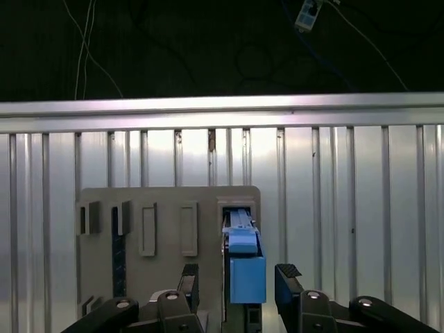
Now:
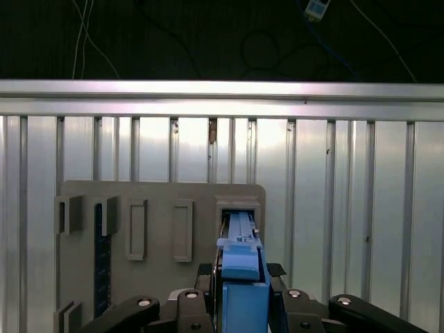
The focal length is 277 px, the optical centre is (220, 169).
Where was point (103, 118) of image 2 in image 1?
[115, 132]
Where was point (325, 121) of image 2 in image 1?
[309, 128]
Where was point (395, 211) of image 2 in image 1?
[375, 204]
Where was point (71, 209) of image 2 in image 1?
[91, 212]
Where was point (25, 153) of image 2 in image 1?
[47, 165]
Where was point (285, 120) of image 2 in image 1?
[275, 128]
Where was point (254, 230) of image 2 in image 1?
[252, 221]
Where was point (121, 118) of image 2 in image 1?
[131, 132]
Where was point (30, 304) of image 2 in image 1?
[54, 300]
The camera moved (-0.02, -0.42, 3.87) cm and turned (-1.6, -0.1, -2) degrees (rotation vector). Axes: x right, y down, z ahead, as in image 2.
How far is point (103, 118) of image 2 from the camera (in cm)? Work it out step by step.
Same point in image 1: (115, 132)
Lens distortion: small
Without the rotation = (115, 132) rotated by (1.6, 0.1, 2) degrees = (117, 120)
Shift in x = 117 - 103 = 14 px
Pixels from centre = 117 - 220 = -103 px
Depth = (focal length * move right - pixels from centre * move ahead) / shift = (277 * (-0.02) - (-103) * 3.87) / 14 = (-5.54 - (-398.61)) / 14 = 393.07 / 14 = 28.1 cm
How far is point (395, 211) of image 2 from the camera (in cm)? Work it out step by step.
Same point in image 1: (375, 204)
Lens distortion: small
Without the rotation = (375, 204) rotated by (1.6, 0.1, 2) degrees = (374, 202)
Shift in x = 374 - 395 = -21 px
Pixels from centre = 374 - 220 = 154 px
Depth = (focal length * move right - pixels from centre * move ahead) / shift = (277 * (-0.02) - 154 * 3.87) / (-21) = (-5.54 - 595.98) / (-21) = -601.52 / (-21) = 28.6 cm
